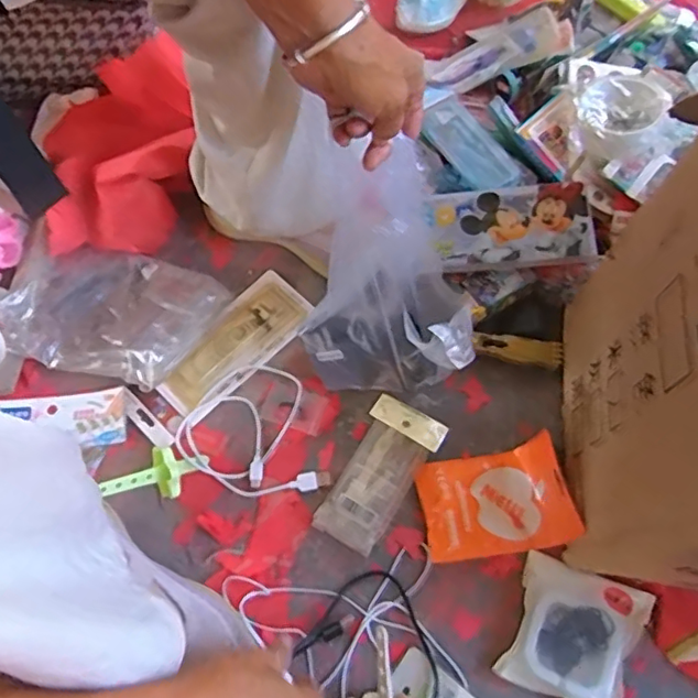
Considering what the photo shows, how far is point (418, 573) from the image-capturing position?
0.524 m

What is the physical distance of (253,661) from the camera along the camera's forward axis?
39.7cm

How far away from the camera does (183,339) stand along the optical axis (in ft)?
1.901

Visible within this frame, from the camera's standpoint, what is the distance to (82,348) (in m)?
0.584

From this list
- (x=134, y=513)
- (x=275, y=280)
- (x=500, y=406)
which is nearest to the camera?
(x=134, y=513)

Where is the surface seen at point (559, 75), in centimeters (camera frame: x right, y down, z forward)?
(23.3, -30.2, 67.6)

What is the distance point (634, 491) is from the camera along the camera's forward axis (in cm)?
42.5

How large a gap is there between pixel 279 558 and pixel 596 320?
0.343 m

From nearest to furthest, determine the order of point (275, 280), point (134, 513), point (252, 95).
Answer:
point (252, 95), point (134, 513), point (275, 280)

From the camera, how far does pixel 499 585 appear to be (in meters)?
0.521

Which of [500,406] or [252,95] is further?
[500,406]

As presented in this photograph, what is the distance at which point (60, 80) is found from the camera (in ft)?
2.351

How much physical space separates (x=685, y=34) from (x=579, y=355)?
50.3 cm

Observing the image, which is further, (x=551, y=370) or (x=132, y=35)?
(x=132, y=35)

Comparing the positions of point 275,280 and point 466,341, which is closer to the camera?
point 466,341

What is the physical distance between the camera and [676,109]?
48.7 centimetres

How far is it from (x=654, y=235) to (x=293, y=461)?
0.356 m

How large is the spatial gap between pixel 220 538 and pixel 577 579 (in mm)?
303

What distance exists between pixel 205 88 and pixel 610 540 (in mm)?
470

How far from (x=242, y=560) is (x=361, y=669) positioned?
13.1 cm

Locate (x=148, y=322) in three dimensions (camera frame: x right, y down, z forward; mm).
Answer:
(-200, -27, 609)

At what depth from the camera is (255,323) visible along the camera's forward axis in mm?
621

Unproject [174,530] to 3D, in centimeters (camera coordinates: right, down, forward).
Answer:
(-15.3, 15.9, 53.6)
